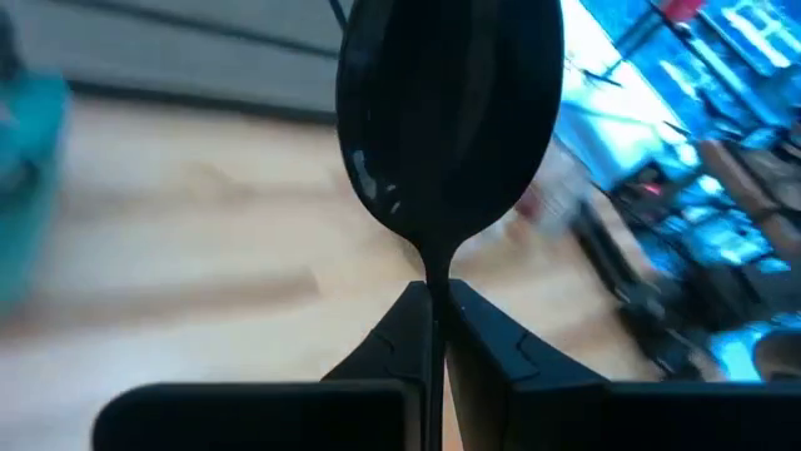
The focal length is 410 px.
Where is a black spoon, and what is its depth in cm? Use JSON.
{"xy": [446, 113], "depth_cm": 9.1}
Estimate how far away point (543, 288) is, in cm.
56.8
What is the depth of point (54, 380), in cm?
25.7
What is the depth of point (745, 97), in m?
3.291
